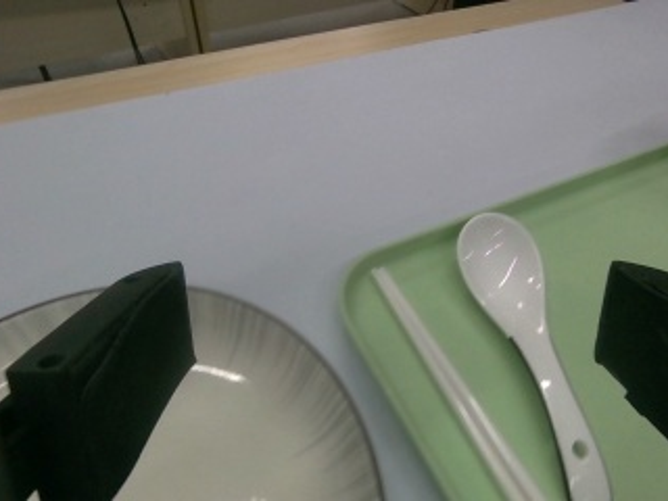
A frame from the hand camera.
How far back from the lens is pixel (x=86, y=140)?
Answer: Close to 31.0 cm.
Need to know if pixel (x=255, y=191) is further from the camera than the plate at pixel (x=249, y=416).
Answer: Yes
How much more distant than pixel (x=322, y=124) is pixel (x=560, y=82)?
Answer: About 5.9 cm.
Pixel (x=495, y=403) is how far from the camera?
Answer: 19.0 cm, roughly.
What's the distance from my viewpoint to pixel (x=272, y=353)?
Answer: Approximately 18.1 cm.
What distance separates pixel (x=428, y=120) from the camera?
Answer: Looks like 34.2 cm.
